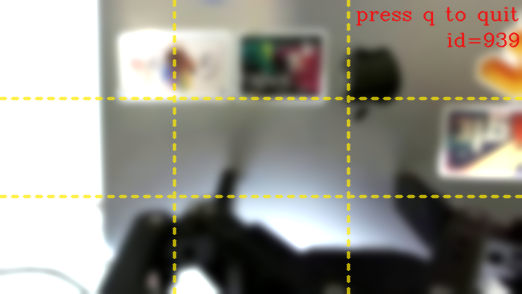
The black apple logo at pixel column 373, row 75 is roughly 26 mm across.
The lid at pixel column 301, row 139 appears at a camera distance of 163 mm.
